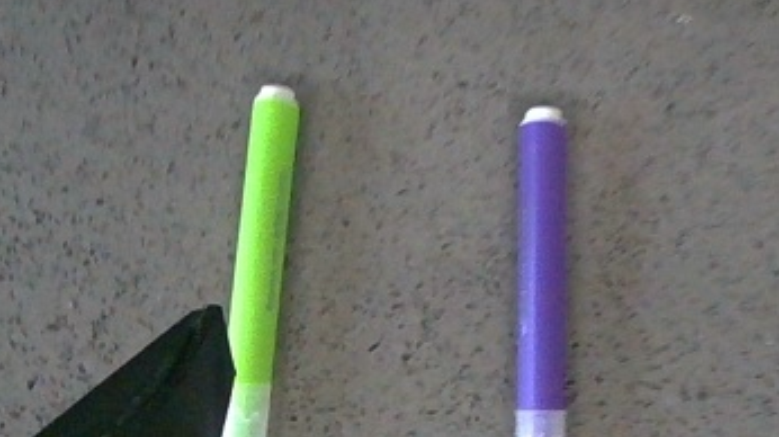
Answer false or true: the lime-green marker at x=257, y=282 is to the left of the purple marker at x=543, y=316.
true
Rotating the image by a half turn, which half holds the purple marker at x=543, y=316, right or left?
left
